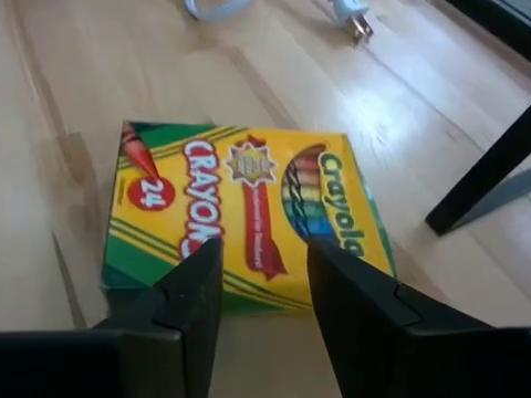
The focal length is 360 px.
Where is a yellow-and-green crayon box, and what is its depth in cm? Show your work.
Pixel: (259, 187)
Edge pixels: (111, 217), (377, 217)
Size in pixels = 377 − 111 = 266 px
Physical size ≈ 9.5 cm
Distance from the camera = focal length × physical size / size in pixels = 360 × 9.5 / 266 = 12.9 cm
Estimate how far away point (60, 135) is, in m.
0.160
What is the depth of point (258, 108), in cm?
19.3
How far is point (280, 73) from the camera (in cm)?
21.4
